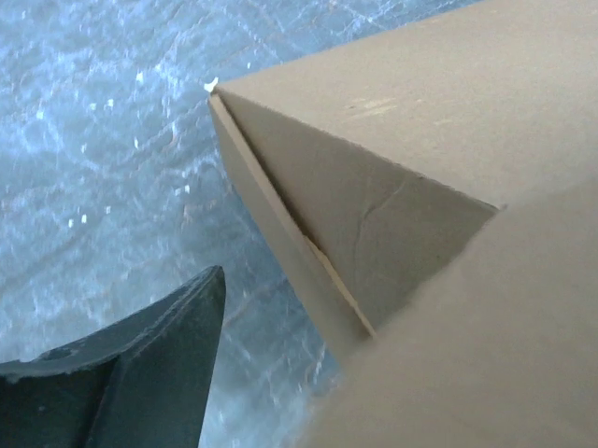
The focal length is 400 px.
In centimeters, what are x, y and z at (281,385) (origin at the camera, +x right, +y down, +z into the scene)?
(-1.0, 9.4, 23.3)

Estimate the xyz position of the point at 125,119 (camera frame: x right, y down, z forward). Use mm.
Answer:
(-109, -66, 259)

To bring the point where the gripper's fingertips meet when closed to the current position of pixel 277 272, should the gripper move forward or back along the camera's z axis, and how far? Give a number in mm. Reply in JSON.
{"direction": "forward", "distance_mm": 99}

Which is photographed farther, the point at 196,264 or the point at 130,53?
the point at 130,53

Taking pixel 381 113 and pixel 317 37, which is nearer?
pixel 381 113

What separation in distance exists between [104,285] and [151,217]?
4.7cm

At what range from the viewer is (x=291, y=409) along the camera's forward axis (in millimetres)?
231

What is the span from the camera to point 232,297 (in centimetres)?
24.2

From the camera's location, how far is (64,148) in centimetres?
24.8

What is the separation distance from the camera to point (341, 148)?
113 mm

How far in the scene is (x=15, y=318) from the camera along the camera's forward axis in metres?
0.220

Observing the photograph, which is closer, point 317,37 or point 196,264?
point 196,264

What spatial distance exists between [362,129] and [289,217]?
5.2cm

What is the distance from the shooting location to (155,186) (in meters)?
0.251

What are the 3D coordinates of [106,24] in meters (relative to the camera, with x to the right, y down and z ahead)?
(-0.128, -0.134, 0.274)

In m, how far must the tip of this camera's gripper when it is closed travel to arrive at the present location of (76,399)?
0.099

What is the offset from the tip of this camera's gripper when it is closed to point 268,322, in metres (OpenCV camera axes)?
(-0.022, 0.040, 0.092)

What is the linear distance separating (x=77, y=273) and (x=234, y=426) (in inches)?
4.83

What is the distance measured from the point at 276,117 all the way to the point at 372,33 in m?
0.213

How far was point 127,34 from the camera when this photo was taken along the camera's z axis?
27.5 centimetres

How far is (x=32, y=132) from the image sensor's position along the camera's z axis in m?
0.247

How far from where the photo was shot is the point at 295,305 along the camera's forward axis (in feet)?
0.806

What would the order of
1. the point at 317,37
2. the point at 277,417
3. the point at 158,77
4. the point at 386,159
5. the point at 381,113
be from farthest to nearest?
the point at 317,37, the point at 158,77, the point at 277,417, the point at 381,113, the point at 386,159

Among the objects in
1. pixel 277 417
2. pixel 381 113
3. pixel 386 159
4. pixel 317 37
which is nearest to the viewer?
pixel 386 159

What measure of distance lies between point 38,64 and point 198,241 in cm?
15.2

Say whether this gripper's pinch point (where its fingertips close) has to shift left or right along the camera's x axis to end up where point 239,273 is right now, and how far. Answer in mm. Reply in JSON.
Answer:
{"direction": "left", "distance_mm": 40}

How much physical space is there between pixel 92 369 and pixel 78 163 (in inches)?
8.54
